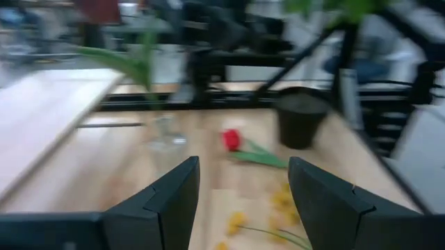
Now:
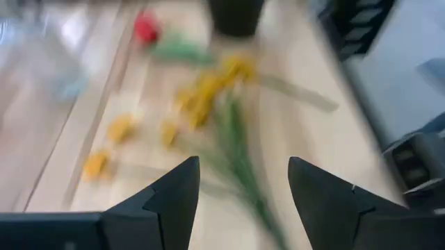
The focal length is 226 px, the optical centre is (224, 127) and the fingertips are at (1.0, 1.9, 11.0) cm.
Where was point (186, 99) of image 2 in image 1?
[281, 200]
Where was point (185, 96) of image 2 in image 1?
[280, 197]
